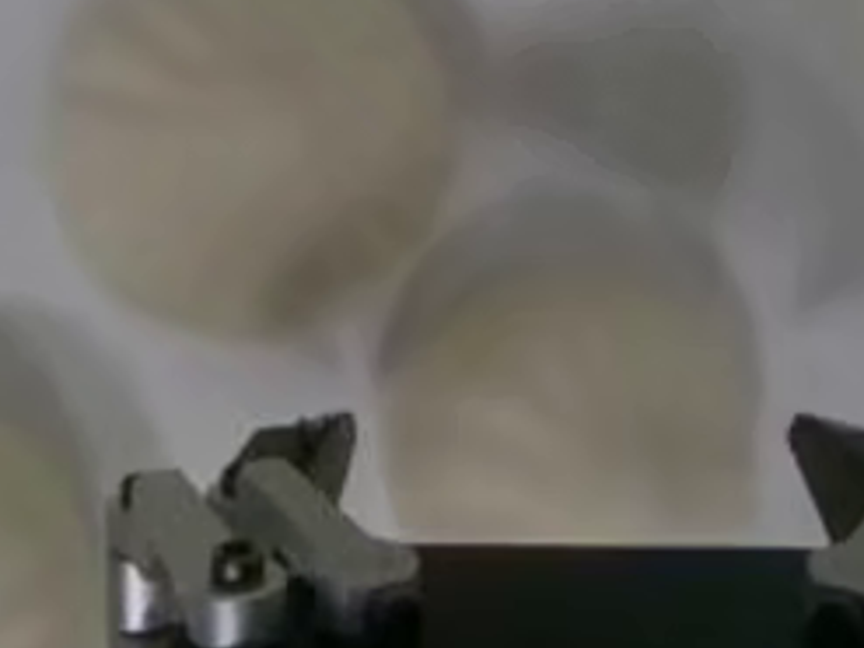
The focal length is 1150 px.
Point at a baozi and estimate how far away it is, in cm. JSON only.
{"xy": [564, 362], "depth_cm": 25.6}
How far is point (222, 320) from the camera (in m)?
0.236
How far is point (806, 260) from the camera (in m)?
0.266
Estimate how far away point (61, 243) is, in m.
0.228
